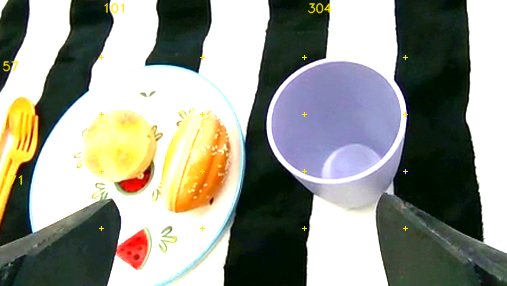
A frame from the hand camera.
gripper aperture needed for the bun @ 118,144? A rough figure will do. approx. 6 cm
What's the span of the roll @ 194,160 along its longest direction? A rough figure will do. approx. 8 cm
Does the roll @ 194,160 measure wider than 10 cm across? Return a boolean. false
